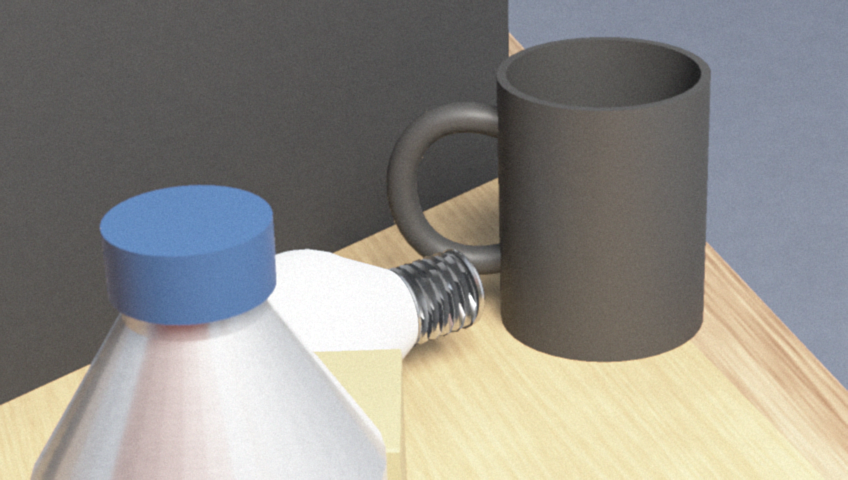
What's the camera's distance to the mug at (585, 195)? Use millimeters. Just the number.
606
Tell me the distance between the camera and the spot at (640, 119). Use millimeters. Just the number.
596
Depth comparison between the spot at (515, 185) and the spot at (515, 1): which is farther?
spot at (515, 1)
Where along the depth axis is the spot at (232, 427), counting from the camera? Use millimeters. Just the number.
338
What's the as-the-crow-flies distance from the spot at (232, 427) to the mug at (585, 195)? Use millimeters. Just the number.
285
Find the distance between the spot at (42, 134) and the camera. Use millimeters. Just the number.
600
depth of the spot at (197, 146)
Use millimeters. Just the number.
648
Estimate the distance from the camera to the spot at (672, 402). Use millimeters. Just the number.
605
